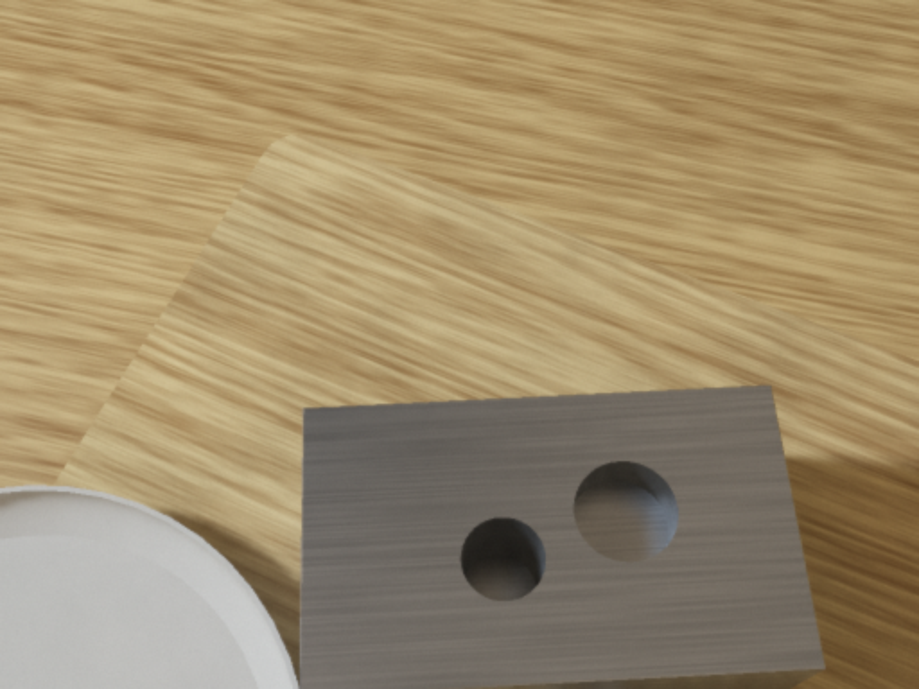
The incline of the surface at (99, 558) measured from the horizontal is 0 deg.
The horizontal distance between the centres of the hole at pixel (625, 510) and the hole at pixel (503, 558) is 0.042 meters.
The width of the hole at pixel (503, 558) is 0.027 meters.
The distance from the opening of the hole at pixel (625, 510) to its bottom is 0.019 meters.
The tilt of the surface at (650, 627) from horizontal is 0 deg.
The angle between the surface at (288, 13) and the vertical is 90 deg.
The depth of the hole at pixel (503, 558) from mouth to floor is 0.046 meters.
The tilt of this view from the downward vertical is 26 deg.
